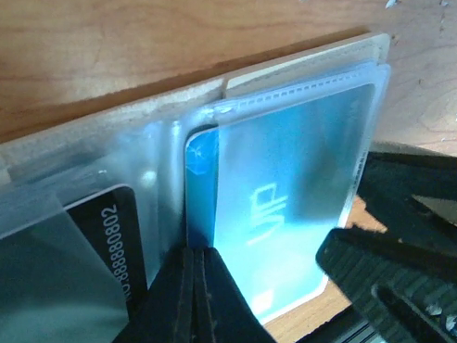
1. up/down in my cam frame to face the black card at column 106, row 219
up
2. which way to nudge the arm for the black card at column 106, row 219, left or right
left
